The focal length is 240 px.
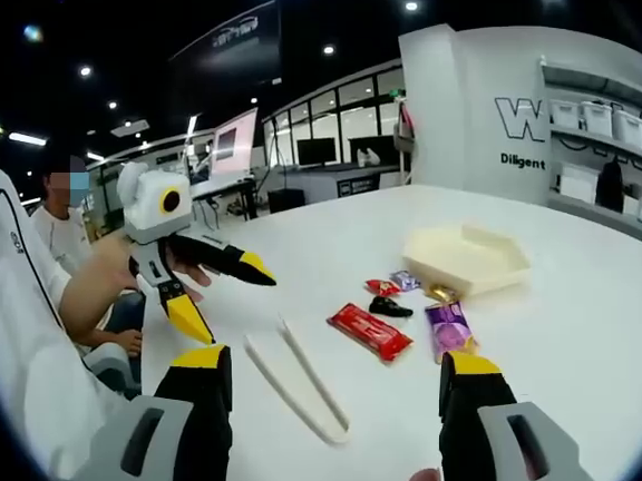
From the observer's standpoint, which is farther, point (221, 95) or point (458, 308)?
point (221, 95)

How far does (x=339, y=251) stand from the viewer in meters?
0.430

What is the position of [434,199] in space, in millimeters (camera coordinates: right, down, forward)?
(403, -148, 769)

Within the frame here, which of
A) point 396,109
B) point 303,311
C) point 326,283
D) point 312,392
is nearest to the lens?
point 312,392

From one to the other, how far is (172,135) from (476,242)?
566.1 cm

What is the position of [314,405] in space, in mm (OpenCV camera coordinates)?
(-6, 128, 151)

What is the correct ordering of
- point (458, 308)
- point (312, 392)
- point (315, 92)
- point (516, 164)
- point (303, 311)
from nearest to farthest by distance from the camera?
point (312, 392) < point (458, 308) < point (303, 311) < point (516, 164) < point (315, 92)

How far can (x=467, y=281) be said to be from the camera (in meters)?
0.230

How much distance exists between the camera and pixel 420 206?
2.269 ft

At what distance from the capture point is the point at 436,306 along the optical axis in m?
0.236

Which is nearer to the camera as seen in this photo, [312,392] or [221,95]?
[312,392]

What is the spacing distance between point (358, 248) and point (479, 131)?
263.0cm

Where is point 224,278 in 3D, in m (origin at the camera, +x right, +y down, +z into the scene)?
(-0.162, 0.064, 0.370)

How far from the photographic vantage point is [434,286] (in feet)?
0.916

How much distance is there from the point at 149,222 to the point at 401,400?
0.274 metres

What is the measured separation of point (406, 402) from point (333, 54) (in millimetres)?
4418

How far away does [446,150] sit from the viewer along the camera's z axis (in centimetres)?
227.4

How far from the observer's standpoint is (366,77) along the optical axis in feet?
11.673

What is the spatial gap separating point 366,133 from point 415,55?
1958 mm

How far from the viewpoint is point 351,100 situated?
157.81 inches

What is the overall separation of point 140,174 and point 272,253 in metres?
0.300

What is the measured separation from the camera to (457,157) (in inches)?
87.12

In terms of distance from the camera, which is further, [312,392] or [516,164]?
[516,164]
